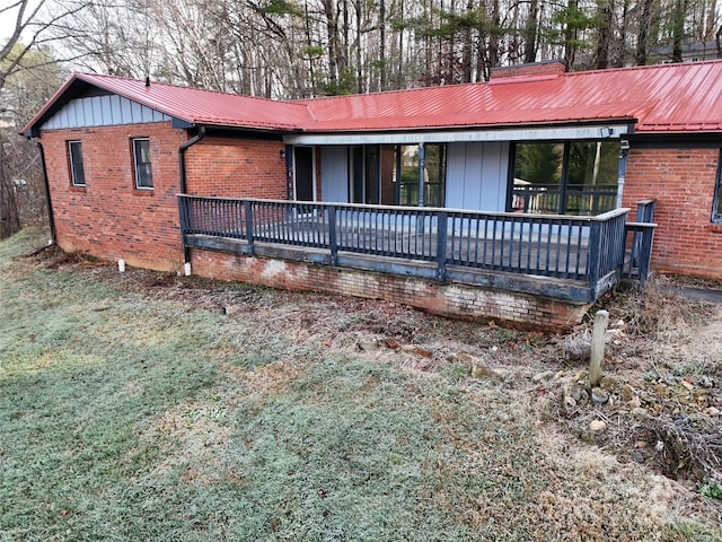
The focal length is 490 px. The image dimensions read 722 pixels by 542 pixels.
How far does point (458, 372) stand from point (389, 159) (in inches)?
324

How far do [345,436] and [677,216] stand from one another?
283 inches

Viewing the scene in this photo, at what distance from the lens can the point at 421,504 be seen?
340 centimetres

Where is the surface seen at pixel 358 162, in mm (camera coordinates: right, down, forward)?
(-73, -2827, 12766)

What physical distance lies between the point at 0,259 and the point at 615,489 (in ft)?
50.9

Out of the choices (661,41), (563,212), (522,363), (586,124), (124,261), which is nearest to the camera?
(522,363)

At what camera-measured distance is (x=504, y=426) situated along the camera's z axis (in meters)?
4.18

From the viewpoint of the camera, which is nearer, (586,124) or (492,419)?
(492,419)

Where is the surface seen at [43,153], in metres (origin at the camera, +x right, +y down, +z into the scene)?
(-8.41, -3.12, 13.02)

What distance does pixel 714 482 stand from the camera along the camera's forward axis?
3311mm

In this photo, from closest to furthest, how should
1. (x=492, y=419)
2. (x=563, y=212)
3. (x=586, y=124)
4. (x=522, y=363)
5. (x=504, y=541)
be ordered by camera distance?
(x=504, y=541) → (x=492, y=419) → (x=522, y=363) → (x=586, y=124) → (x=563, y=212)

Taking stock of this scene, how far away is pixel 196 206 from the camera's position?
9.94 metres

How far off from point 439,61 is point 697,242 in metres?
17.1

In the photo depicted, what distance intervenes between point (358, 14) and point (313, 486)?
79.8 feet

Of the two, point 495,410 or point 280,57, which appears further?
point 280,57

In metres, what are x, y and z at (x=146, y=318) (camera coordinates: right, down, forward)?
(-3.47, 0.77, 7.95)

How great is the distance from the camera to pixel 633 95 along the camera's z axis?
9555 mm

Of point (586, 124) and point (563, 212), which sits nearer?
point (586, 124)

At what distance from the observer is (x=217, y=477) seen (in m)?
3.84

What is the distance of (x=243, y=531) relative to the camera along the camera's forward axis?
129 inches

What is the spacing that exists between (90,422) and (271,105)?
10.7 m

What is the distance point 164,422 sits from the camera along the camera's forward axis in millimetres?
4691

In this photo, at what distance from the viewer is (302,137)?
11828 millimetres
